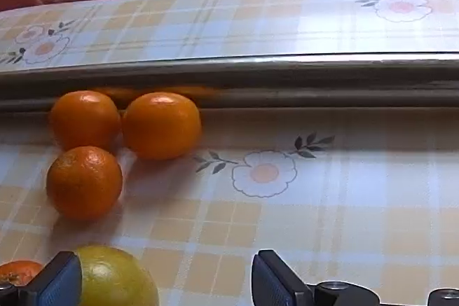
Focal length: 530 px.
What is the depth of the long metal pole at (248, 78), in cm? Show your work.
True size ≈ 2.6 cm
Endpoints: (248, 57), (248, 107)
Apparent size = 107 - 57 = 50 px
Depth = focal length · true size / apparent size = 530 · 2.6 / 50 = 27.6 cm
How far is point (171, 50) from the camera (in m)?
0.351
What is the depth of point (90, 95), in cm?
28.0
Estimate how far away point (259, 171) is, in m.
0.250
